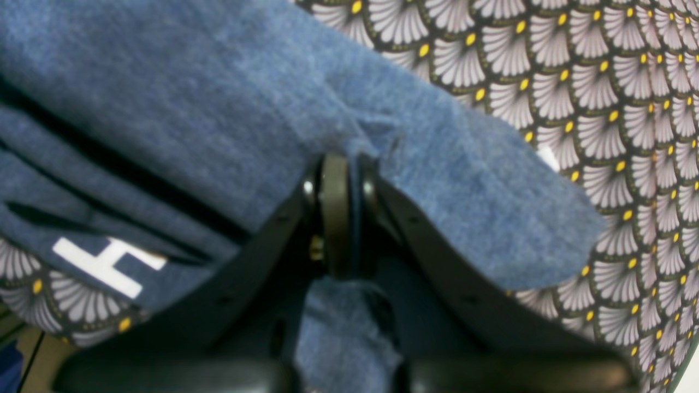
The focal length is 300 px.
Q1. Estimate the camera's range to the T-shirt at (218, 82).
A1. ~10.7 cm

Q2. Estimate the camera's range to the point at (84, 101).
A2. ~9.9 cm

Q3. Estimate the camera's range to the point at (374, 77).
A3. ~12.5 cm

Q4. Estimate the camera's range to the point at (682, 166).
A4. ~18.5 cm

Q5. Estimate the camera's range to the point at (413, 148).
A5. ~12.5 cm

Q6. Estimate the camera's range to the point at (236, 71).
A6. ~10.8 cm

